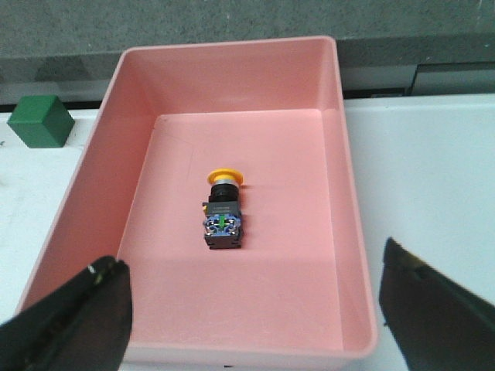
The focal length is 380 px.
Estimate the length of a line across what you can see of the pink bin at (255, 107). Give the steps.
Real size ≈ 23.4 cm
Opposite edges: (56, 218), (355, 201)
Size in pixels = √((355 − 56)² + (218 − 201)²) = 299 px
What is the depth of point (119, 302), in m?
0.109
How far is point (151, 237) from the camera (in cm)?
39.7
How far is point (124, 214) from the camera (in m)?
0.407
